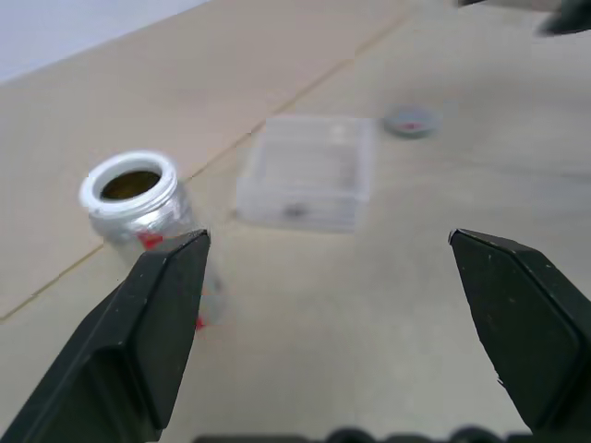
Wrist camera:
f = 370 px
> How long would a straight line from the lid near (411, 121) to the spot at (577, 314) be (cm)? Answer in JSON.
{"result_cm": 33.3}
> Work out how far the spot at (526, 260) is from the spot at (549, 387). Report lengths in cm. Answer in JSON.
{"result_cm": 2.4}
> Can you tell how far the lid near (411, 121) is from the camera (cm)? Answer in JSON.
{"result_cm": 36.5}
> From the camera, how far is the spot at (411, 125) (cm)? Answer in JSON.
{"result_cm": 36.0}
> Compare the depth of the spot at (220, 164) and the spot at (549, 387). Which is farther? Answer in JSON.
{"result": "spot at (220, 164)"}
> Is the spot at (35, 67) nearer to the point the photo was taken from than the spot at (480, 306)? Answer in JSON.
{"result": false}
